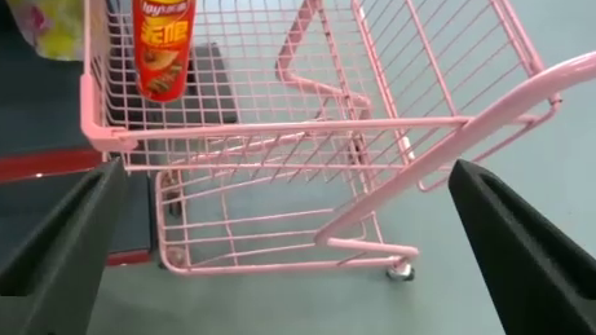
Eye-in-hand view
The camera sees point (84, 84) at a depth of 0.41 metres.
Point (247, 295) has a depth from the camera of 1.04 metres.
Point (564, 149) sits 1.46 metres from the camera.
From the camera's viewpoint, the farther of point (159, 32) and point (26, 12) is point (26, 12).
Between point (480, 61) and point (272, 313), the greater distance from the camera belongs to point (480, 61).
